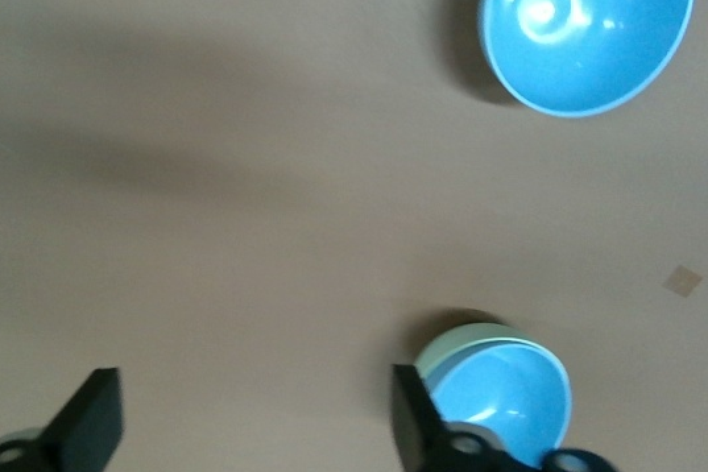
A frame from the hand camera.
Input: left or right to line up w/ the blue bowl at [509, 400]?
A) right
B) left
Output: A)
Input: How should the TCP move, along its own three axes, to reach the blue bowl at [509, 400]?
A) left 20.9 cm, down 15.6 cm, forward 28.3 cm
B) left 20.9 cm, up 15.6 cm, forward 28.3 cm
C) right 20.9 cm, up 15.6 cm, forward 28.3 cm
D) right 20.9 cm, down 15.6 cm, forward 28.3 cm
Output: D)
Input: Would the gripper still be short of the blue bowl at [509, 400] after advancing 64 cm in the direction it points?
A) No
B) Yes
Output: A)
